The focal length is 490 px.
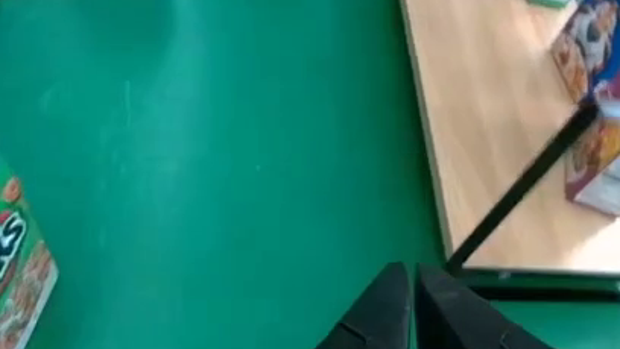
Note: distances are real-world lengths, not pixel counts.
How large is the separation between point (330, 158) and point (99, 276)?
0.560 ft

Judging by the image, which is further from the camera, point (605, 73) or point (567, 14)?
point (567, 14)

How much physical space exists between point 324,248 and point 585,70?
259 millimetres

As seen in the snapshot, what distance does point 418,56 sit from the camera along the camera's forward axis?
1.290 feet

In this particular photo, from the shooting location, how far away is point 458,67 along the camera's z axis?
1.292ft

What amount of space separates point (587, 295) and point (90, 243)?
1.087ft

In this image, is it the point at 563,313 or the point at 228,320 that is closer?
the point at 228,320

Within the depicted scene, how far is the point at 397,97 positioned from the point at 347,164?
0.302 ft

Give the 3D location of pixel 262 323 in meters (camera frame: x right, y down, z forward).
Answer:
(-0.027, 0.087, 0.289)

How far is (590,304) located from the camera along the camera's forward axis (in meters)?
0.329

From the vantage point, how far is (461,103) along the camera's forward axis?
36.9cm

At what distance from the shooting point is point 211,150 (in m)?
0.359

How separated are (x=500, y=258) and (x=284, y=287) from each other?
134mm

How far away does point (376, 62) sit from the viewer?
44.7cm

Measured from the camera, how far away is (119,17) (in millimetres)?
424

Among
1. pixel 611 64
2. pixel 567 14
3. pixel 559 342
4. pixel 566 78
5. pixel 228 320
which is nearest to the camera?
pixel 228 320

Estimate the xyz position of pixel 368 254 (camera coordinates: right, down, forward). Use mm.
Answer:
(40, 53, 328)

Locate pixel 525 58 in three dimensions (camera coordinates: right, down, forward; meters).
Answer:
(0.188, -0.102, 0.419)

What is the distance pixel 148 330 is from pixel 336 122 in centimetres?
20.4

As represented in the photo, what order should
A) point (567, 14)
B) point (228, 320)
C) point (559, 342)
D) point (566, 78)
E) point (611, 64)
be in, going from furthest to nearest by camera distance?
1. point (567, 14)
2. point (566, 78)
3. point (611, 64)
4. point (559, 342)
5. point (228, 320)

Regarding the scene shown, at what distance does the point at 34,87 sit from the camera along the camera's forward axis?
367 millimetres

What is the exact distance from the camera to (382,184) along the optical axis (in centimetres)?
36.5

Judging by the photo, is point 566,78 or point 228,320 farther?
point 566,78
